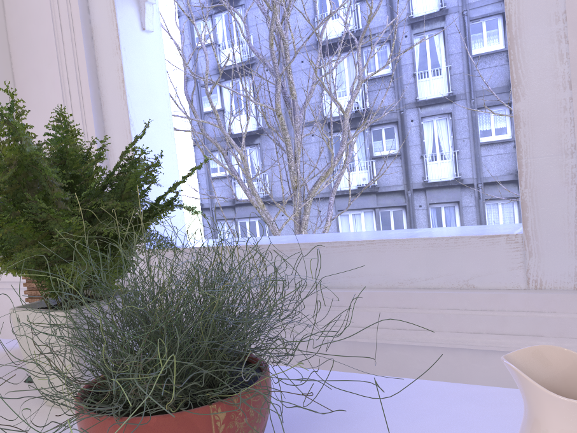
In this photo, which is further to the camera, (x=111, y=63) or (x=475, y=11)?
(x=475, y=11)

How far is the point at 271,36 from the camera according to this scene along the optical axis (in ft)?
9.51

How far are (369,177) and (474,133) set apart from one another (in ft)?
3.02

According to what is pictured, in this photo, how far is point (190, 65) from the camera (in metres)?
5.68

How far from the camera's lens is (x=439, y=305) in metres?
1.16

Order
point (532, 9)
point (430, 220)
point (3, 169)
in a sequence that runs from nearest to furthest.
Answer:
point (3, 169)
point (532, 9)
point (430, 220)

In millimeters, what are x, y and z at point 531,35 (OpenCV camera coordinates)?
(447, -333, 1051)

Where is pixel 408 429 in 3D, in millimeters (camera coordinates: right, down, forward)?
(155, 274, 728)

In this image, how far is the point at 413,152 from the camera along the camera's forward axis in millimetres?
4586

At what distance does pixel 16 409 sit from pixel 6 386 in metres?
0.16

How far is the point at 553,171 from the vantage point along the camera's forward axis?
1.06 metres

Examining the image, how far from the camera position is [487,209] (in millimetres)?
4332

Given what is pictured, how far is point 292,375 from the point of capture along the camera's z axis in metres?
0.98

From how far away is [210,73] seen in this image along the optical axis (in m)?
5.55

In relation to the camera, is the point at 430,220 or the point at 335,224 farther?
the point at 335,224

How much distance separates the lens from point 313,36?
4.93 metres

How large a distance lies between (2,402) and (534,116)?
110 cm

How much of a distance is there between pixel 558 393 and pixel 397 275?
0.70 metres

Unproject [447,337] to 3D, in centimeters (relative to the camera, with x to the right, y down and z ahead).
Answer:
(32, 24, 115)

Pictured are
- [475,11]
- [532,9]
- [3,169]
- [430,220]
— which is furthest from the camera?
[430,220]

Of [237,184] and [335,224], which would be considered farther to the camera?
[237,184]

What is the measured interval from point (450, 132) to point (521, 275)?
3.49 m

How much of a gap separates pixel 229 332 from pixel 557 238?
0.71 meters
